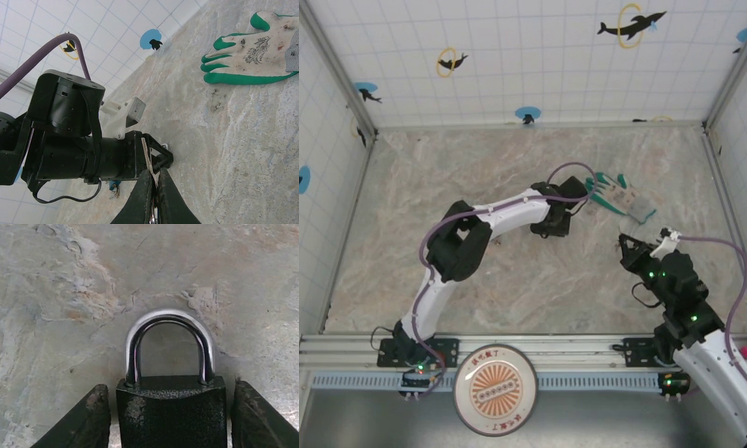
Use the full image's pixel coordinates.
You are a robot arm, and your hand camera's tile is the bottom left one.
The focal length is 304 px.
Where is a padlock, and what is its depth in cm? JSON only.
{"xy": [172, 429], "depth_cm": 8.9}
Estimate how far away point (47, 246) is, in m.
0.091
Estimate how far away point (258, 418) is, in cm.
7.0
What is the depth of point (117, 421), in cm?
9.9
